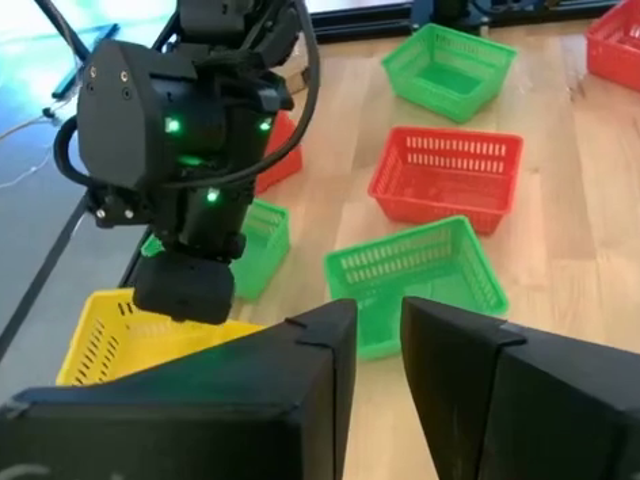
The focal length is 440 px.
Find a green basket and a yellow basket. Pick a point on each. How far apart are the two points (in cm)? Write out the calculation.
Green basket: pixel (448, 67), depth ≈ 69.8 cm
Yellow basket: pixel (129, 339), depth ≈ 49.4 cm
Offset across the image ≈ 56.9 cm
Depth offset = 69.8 − 49.4 = 20.4 cm
Distance = √(offset across the image² + depth offset²) = √(56.9² + 20.4²) = 60.4 cm
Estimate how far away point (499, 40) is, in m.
0.723
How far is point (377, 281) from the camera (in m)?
0.487
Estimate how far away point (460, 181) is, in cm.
55.3
